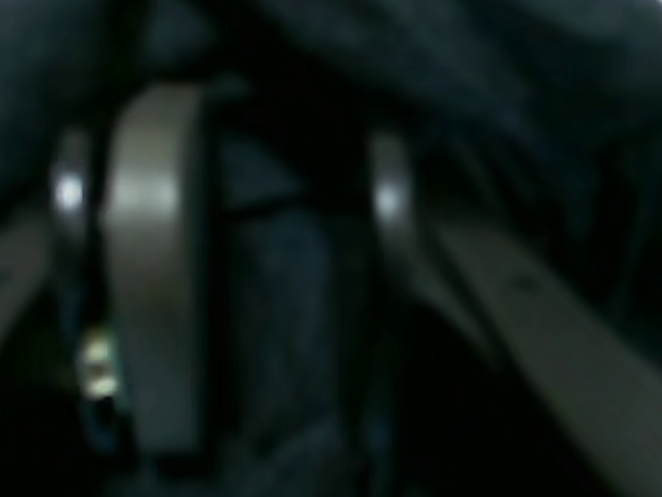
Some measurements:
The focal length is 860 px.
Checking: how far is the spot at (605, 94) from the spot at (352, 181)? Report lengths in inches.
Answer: 1.4 in
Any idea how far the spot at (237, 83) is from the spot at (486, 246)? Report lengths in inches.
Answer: 1.6 in
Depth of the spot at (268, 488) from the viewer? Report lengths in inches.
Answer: 4.6 in
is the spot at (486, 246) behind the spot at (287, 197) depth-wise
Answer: No
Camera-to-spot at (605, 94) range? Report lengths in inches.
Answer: 4.7 in
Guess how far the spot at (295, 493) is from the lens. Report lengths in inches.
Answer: 4.6 in
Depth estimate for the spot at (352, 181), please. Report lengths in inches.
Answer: 4.6 in
